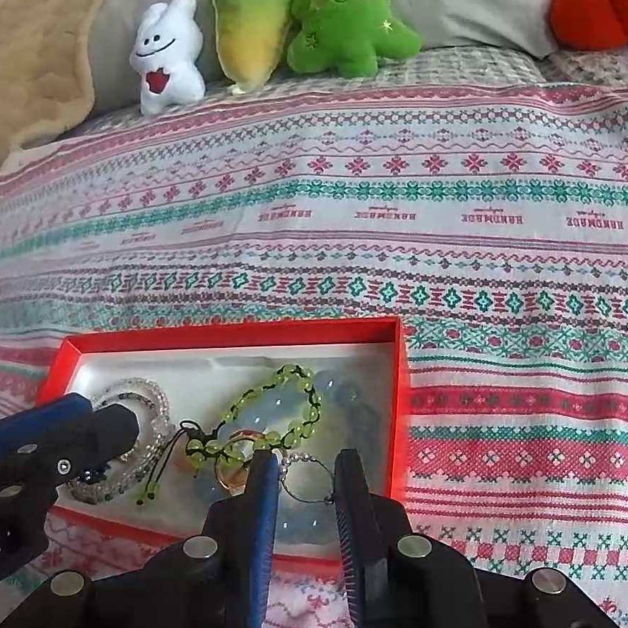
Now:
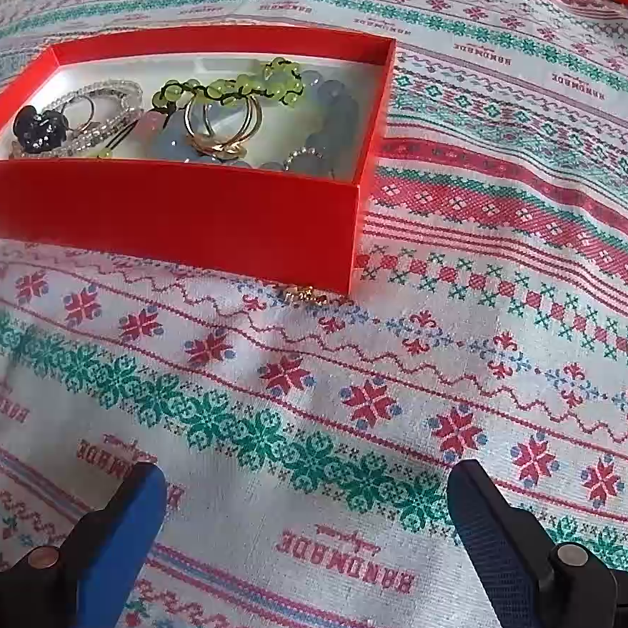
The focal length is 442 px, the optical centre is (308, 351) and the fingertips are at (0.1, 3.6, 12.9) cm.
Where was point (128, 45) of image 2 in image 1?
[143, 338]
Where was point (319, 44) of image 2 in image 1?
[325, 333]
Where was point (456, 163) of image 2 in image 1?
[485, 410]
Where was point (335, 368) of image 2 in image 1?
out of view
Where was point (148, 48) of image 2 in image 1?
[162, 343]
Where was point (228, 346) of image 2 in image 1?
out of view
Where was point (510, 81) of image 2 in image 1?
[526, 247]
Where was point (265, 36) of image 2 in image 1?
[271, 332]
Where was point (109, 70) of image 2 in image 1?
[132, 363]
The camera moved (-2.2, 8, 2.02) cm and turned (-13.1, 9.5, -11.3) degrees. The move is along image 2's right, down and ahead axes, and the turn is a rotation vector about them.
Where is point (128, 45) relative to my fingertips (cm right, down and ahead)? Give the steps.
Match in image 1: (143, 338)
Lens distortion: too large to triangulate
Estimated depth ≈ 16.4 cm
Right of the camera ≈ -8.7 cm
Down from the camera ≈ -14.9 cm
From the fingertips = (right, down, depth) - fingertips = (-8.7, -14.9, 16.4) - (0.1, 3.6, 12.9) = (-8.8, -18.5, 3.5) cm
Between the fingers? no
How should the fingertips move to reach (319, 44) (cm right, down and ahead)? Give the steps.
Match in image 1: (325, 333)
Lens distortion: too large to triangulate
Estimated depth ≈ 15.2 cm
Right of the camera ≈ 0.5 cm
Down from the camera ≈ -12.8 cm
From the fingertips = (right, down, depth) - fingertips = (0.5, -12.8, 15.2) - (0.1, 3.6, 12.9) = (0.4, -16.4, 2.3) cm
Between the fingers? no
